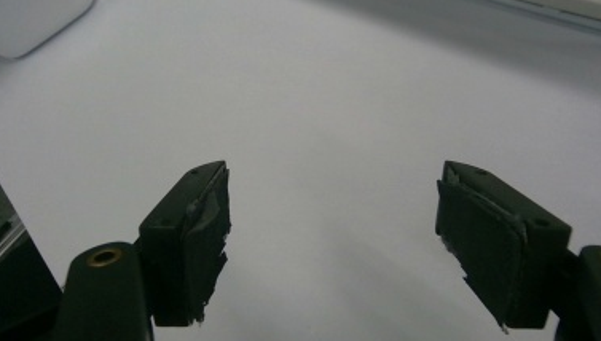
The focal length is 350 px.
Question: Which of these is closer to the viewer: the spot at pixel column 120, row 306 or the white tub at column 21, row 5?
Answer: spot at pixel column 120, row 306

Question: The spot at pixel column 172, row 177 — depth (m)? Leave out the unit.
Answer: 0.233

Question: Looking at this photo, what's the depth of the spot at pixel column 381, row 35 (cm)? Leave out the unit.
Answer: 23.1

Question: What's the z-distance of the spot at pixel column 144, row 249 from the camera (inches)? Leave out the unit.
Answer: 2.7

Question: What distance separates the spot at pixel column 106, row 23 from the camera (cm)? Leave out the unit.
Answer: 33.8

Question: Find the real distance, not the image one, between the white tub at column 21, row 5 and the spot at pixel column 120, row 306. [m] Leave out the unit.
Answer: 0.389

